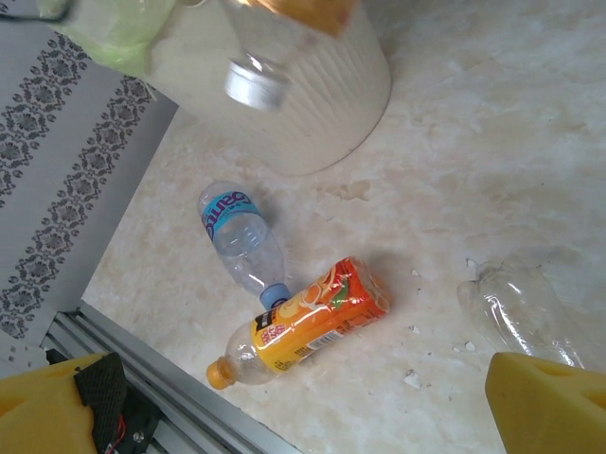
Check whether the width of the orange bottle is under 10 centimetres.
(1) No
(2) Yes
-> (2) Yes
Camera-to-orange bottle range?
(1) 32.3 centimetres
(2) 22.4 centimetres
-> (1) 32.3 centimetres
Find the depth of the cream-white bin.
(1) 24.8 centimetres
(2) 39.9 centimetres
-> (2) 39.9 centimetres
